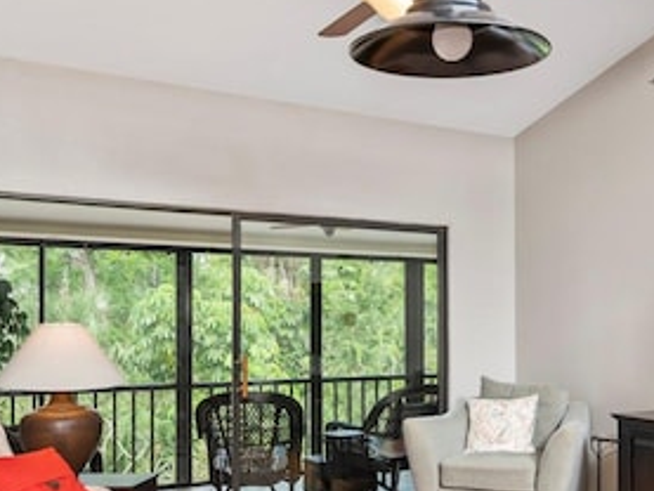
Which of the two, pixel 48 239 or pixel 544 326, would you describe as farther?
pixel 48 239

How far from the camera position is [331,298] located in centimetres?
535

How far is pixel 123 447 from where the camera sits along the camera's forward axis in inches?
258

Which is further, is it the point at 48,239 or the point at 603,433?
the point at 48,239

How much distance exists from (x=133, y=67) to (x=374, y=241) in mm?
1788

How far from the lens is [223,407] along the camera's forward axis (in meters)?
5.42

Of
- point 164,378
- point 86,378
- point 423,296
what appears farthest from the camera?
point 164,378

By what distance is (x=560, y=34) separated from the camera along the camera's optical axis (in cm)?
443

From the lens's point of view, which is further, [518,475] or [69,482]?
[518,475]

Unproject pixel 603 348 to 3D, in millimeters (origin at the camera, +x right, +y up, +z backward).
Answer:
(1671, -619, -4816)

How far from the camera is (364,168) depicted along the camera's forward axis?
5.37 m

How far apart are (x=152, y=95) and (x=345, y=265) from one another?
153cm

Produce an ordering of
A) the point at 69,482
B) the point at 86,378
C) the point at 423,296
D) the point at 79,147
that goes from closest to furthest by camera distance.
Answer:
the point at 69,482, the point at 86,378, the point at 79,147, the point at 423,296

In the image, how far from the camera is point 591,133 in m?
5.01

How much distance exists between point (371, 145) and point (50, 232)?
2.50 meters

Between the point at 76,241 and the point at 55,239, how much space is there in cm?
15

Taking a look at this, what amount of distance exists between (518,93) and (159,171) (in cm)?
218

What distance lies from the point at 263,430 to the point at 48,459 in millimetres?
2090

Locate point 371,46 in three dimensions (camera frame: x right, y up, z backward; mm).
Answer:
(90, 373, -1605)

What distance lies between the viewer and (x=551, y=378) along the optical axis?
5270 millimetres

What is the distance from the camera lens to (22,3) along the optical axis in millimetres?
4040

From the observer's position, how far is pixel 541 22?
4.27 meters

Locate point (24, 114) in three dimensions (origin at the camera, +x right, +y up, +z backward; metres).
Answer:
(-1.52, 0.65, -4.56)
